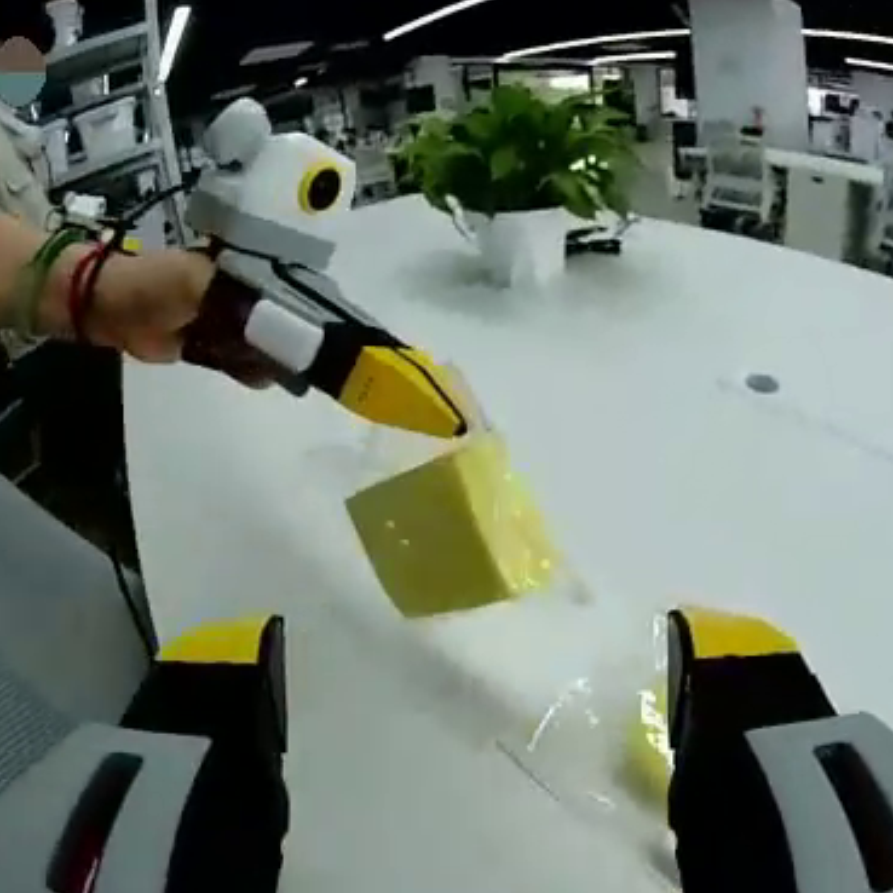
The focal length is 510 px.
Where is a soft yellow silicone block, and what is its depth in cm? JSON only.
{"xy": [453, 536], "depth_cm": 19.7}
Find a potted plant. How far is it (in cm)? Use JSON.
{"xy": [516, 163], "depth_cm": 66.3}
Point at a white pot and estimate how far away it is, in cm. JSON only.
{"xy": [523, 240], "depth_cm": 76.7}
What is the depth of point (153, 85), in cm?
156.3
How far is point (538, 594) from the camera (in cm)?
32.0
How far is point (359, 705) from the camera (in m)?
0.26
